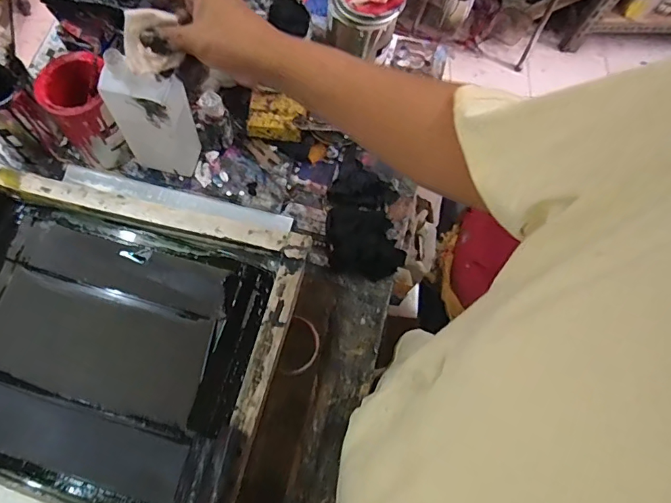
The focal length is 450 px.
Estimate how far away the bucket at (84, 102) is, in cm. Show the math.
Edge pixels: (71, 51), (102, 169)
Physical size ≈ 19.3 cm
Size in pixels = sqrt((102 - 71)^2 + (169 - 51)^2) = 122 px
Distance from the camera = focal length * physical size / size in pixels = 450 * 19.3 / 122 = 71.2 cm
